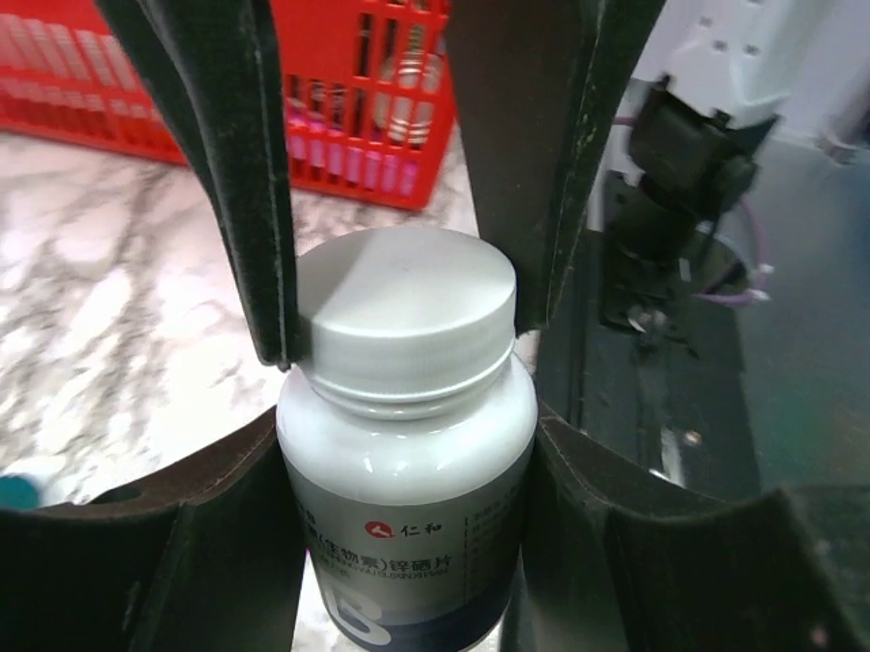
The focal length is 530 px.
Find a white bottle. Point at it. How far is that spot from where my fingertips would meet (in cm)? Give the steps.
Where the fingertips would meet: pixel (415, 399), depth ~ 14.9 cm
White bottle: pixel (409, 406), depth ~ 8.0 cm
Ahead = object depth - fingertip depth = 8.0 - 14.9 = -6.9 cm
Right of the fingertips ~ 0.2 cm
Down from the fingertips ~ -0.8 cm
Straight-line distance = sqrt(ahead**2 + right**2 + down**2) = sqrt((-6.9)**2 + 0.2**2 + (-0.8)**2) = 6.9 cm
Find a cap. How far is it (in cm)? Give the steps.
Position in the image: (405, 306)
Opposite edges: (301, 314), (513, 314)
Size in the image = 513 - 301 = 212 px
True size ~ 3.3 cm
Distance from the camera = focal length * true size / size in the image = 530 * 3.3 / 212 = 8.2 cm
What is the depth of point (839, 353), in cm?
43.0
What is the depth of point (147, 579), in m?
0.06
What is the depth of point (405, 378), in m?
0.08
